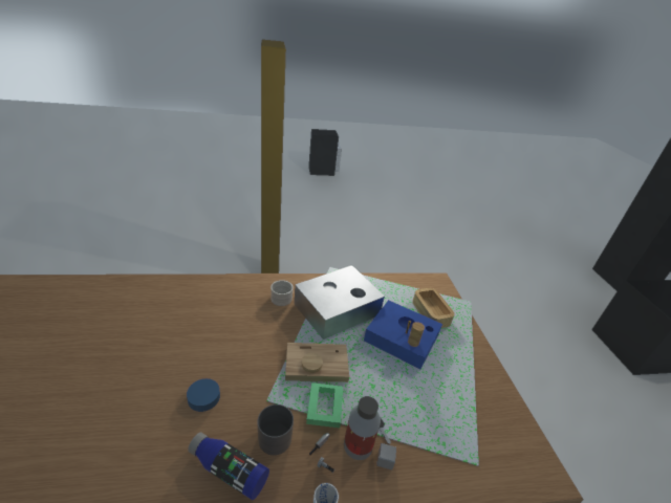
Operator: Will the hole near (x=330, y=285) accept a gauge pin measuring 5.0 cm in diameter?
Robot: No
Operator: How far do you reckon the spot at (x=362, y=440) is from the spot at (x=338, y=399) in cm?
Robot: 10.6
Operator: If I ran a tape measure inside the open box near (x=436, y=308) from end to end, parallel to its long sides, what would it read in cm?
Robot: 8.3
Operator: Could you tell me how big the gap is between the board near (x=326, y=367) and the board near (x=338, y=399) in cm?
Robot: 1.3
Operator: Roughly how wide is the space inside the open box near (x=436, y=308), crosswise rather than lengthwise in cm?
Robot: 4.1
